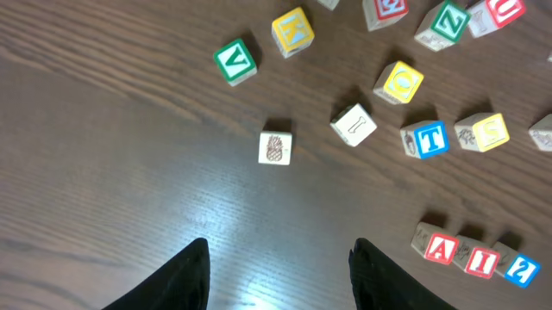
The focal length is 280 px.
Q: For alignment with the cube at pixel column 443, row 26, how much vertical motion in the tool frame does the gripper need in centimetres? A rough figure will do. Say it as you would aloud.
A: Up by seven centimetres
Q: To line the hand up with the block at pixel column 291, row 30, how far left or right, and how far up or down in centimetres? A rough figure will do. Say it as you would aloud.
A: Right by one centimetre and up by six centimetres
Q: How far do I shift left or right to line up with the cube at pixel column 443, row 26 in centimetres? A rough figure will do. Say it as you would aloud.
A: Right by fifteen centimetres
